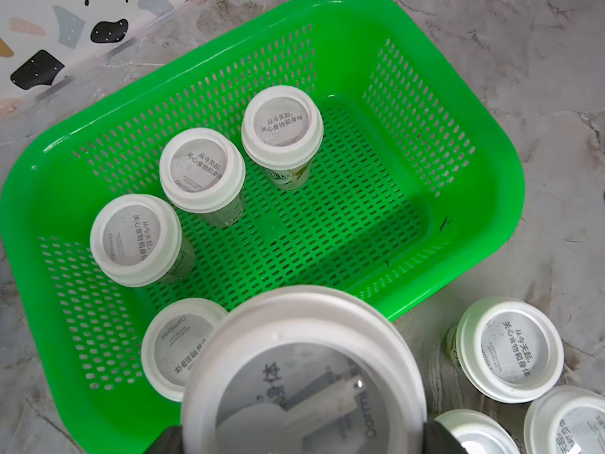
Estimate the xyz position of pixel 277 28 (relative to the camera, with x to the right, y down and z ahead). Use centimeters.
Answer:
(-2.2, -16.3, 30.5)

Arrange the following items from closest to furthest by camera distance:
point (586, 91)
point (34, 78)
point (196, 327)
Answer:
point (196, 327)
point (586, 91)
point (34, 78)

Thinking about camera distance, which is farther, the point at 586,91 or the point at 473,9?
the point at 473,9

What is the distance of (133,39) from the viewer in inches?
17.09

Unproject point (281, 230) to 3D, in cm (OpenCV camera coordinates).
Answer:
(-2.2, 0.5, 34.0)

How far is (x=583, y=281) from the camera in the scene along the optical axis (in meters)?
0.318

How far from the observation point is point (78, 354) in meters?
0.235

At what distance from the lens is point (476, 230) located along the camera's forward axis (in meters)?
0.251

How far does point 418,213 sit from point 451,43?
0.700ft

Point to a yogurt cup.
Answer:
(299, 394)

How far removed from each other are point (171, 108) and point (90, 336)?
190mm

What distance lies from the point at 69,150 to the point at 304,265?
0.224 m

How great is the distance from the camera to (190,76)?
0.293m

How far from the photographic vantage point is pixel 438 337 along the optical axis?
30.7 centimetres

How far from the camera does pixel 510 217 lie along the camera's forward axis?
240 millimetres

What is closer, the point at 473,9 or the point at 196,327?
the point at 196,327

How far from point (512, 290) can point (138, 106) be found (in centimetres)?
37.5

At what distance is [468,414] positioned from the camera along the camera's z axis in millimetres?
224
